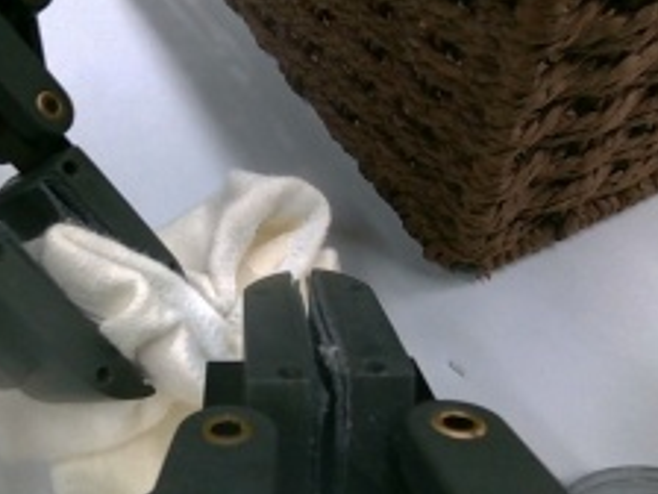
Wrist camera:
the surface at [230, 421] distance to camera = 5.9 cm.
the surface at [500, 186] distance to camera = 14.3 cm.
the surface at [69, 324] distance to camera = 9.3 cm.
